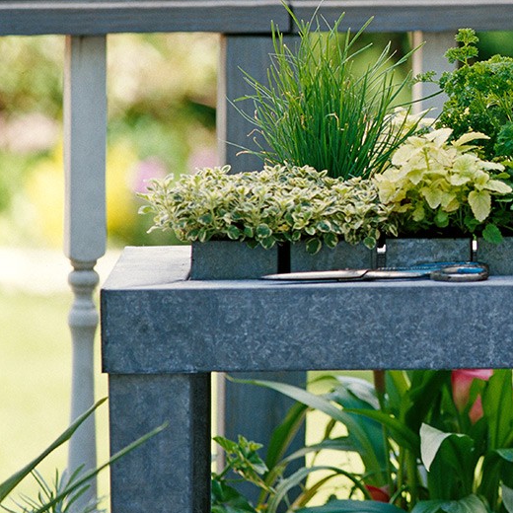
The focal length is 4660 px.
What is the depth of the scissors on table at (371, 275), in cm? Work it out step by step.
Endpoints: (265, 275), (488, 275)
Physical size ≈ 21.3 cm
Apparent size = 488 − 265 = 223 px
Depth = focal length × physical size / apparent size = 4660 × 21.3 / 223 = 445.1 cm
